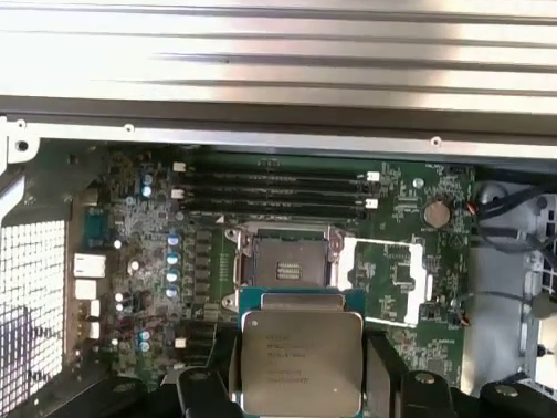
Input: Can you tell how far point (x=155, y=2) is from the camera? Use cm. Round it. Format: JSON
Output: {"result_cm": 19}
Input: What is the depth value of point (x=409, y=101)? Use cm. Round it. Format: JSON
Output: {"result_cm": 20}
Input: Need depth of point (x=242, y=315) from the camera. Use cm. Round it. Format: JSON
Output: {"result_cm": 16}
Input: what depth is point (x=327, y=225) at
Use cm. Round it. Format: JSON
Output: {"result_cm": 35}
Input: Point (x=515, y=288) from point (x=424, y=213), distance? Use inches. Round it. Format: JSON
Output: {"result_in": 4}
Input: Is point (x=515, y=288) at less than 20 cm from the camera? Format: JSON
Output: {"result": false}
